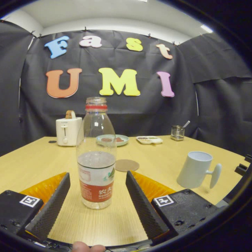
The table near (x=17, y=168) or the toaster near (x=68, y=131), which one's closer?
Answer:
the table
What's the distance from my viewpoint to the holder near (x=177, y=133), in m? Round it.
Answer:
~0.75 meters
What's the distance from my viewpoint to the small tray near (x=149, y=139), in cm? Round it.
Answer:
~71 centimeters
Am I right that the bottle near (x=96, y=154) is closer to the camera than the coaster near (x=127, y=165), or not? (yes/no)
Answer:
yes
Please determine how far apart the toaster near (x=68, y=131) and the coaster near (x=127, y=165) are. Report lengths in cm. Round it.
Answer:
~37 centimeters
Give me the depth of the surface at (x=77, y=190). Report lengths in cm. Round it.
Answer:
~21 centimeters
